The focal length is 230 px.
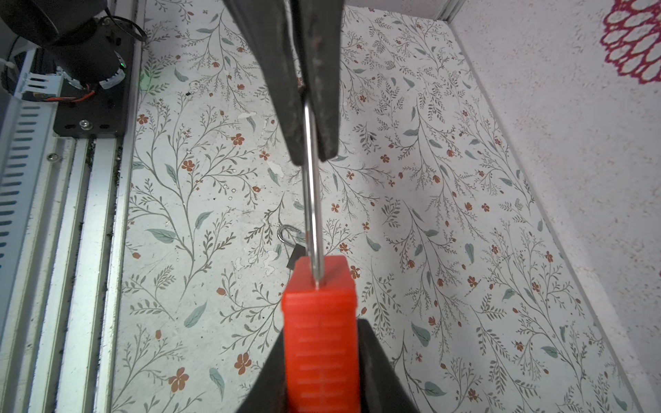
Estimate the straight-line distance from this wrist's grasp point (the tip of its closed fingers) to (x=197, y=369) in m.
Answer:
0.241

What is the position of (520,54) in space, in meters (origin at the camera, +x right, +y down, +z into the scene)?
(0.439, -0.310, 0.526)

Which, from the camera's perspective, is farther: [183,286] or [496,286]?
[496,286]

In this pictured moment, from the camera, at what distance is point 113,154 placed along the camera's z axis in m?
0.303

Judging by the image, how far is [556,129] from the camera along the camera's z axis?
1.572ft

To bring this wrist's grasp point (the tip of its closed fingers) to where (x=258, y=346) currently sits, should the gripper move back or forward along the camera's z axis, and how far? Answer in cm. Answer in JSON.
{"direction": "forward", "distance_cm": 17.6}

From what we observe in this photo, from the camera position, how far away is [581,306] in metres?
0.413

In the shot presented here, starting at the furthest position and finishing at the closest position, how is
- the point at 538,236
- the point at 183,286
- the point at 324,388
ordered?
the point at 538,236, the point at 183,286, the point at 324,388

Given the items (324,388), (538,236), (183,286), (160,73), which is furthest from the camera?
(538,236)

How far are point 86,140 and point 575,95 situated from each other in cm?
81.5

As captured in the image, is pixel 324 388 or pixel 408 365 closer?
pixel 324 388

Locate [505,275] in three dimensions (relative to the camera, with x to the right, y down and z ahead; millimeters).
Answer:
(303, 121, 395)

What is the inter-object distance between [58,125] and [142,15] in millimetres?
232

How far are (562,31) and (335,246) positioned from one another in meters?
0.602

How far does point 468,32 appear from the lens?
64.0 cm

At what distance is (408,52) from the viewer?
547mm

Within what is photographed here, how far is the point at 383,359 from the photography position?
0.072m

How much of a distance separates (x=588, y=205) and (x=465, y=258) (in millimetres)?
289

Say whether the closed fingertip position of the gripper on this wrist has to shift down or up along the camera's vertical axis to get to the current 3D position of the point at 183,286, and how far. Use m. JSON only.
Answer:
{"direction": "down", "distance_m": 0.045}

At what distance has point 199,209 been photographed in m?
0.306

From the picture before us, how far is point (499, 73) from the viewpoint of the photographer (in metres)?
0.572

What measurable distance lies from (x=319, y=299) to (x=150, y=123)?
389 millimetres

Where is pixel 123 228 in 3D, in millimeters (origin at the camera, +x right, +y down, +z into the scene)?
(-246, 32, 277)

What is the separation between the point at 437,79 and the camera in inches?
21.18

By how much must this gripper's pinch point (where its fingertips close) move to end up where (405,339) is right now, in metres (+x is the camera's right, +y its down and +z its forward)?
(0.106, 0.128, 0.221)

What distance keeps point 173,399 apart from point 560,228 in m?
0.692

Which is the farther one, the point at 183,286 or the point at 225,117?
the point at 225,117
